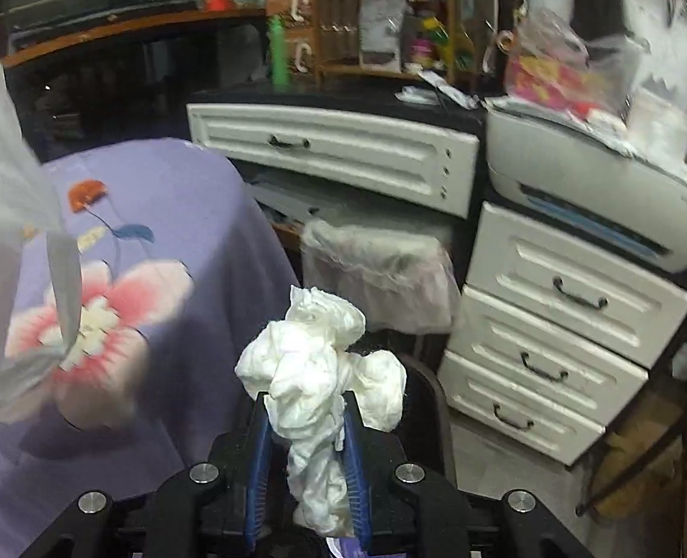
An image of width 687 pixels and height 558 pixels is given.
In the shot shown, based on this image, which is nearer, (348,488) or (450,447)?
(348,488)

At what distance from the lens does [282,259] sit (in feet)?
1.36

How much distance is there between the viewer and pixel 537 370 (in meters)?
0.66

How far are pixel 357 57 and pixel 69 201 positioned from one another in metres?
0.82

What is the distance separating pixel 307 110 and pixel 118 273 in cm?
57.6

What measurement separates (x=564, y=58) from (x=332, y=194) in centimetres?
66.7

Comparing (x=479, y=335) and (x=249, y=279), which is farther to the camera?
(x=479, y=335)

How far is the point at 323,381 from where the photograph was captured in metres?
0.11

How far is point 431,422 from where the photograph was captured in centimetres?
35.5

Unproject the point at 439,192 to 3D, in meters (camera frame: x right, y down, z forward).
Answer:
(0.170, -0.154, 0.631)

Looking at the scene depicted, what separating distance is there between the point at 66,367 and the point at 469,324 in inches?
27.56

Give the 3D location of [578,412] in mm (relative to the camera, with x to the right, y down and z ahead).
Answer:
(514, 269, 644)

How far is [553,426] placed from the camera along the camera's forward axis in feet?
2.29

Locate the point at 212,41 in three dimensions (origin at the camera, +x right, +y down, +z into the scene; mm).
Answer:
(-500, -990, 1229)

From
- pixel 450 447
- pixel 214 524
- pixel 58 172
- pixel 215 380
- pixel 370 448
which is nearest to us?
pixel 214 524

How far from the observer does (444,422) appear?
337 mm

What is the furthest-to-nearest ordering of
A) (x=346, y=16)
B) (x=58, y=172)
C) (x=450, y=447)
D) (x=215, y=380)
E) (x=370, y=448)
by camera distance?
1. (x=346, y=16)
2. (x=58, y=172)
3. (x=450, y=447)
4. (x=215, y=380)
5. (x=370, y=448)

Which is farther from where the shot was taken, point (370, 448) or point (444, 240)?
point (444, 240)

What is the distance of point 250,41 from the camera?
1.16m

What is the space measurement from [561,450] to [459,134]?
739mm

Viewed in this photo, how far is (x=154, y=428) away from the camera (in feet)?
0.64

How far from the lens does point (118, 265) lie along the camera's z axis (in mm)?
257

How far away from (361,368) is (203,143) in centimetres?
99.0
